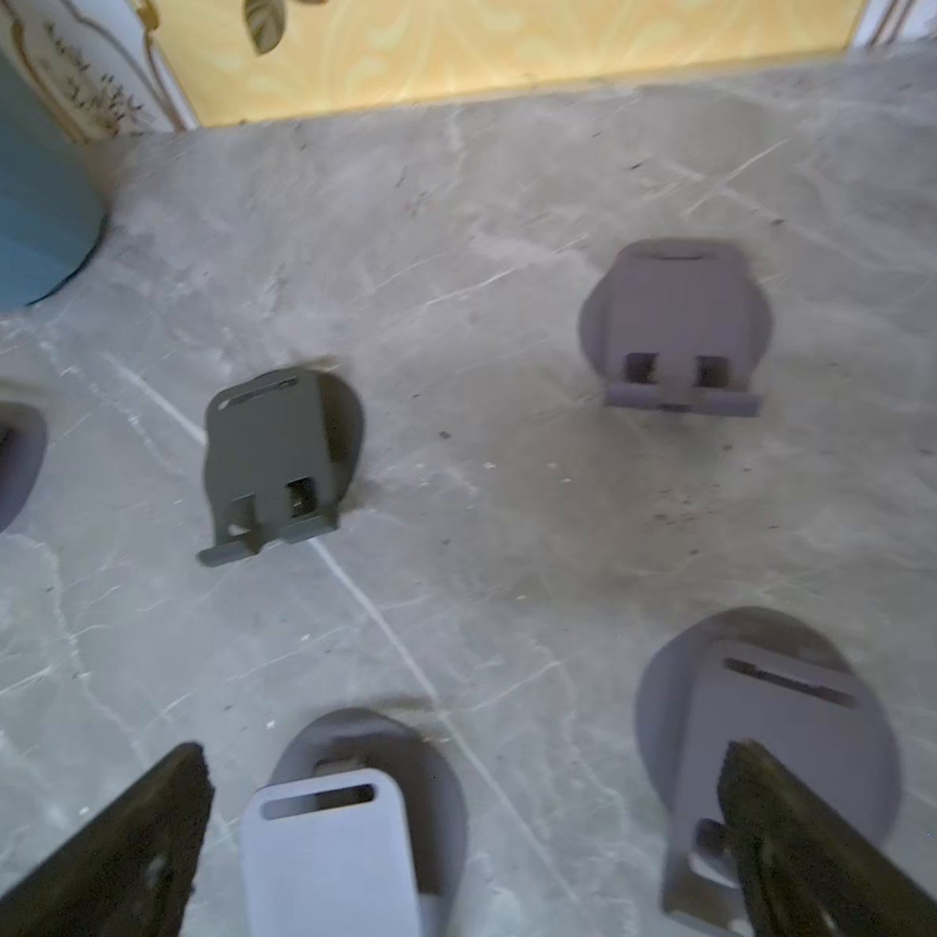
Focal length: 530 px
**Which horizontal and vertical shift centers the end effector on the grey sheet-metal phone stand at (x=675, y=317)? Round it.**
right: 10 cm / up: 4 cm

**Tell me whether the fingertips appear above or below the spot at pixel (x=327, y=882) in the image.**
above

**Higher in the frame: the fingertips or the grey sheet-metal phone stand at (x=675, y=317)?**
the grey sheet-metal phone stand at (x=675, y=317)

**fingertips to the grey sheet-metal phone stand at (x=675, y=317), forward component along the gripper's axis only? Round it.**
19 cm

